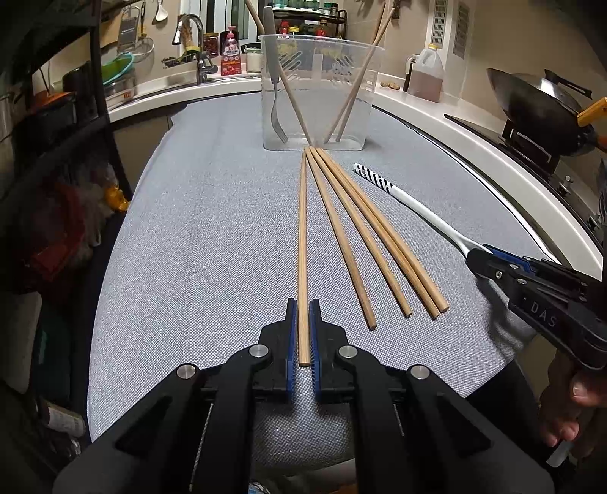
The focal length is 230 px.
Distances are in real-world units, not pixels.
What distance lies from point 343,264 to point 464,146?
0.34m

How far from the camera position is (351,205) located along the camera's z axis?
203 mm

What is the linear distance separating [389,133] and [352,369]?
16.37 inches

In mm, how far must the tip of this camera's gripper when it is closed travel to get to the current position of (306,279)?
19

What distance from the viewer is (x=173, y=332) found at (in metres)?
0.11

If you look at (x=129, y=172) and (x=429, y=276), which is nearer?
(x=429, y=276)

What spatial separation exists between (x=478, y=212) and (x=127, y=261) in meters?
0.36

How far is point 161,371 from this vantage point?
9.2 cm

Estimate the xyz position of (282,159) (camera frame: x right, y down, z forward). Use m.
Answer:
(-0.026, -0.103, 0.262)

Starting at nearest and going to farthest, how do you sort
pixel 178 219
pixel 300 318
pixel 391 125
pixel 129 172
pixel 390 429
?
pixel 390 429, pixel 300 318, pixel 178 219, pixel 391 125, pixel 129 172

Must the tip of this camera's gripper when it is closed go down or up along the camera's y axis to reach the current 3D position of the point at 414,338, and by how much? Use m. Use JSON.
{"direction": "down", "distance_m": 0.019}

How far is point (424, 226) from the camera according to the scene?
19.2cm

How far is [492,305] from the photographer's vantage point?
0.431 ft

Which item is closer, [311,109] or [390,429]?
[390,429]

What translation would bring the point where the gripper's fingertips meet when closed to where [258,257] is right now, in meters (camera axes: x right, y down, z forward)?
(-0.030, -0.028, 0.024)

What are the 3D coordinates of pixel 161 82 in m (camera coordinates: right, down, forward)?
(-0.754, -0.870, 0.824)

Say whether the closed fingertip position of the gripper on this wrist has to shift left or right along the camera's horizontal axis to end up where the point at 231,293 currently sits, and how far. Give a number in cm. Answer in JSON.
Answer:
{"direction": "left", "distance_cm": 4.3}

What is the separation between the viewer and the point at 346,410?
8.9 centimetres

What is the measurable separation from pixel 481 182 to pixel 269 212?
1.086 feet

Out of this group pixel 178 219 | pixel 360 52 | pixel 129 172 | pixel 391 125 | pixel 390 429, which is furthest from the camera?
pixel 129 172

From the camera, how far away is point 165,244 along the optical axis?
0.512 ft

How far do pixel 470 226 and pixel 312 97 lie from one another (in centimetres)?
23.5

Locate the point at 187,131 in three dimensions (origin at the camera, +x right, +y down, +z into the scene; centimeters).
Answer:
(-21.2, -21.2, 35.1)

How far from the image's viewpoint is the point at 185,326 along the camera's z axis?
11.3 centimetres

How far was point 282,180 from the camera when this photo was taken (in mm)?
228

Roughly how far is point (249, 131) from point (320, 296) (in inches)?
12.10

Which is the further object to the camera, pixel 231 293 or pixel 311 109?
pixel 311 109
